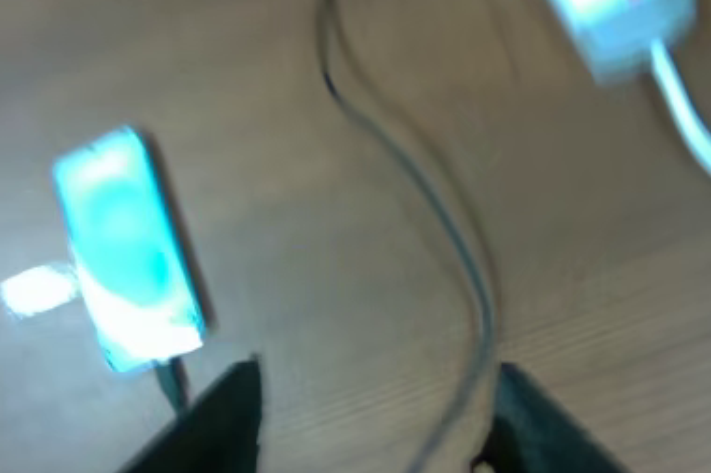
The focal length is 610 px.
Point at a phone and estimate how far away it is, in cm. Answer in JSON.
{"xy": [126, 243], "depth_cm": 39.5}
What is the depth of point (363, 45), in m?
0.399
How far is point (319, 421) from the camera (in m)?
0.352
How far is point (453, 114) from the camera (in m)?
0.376
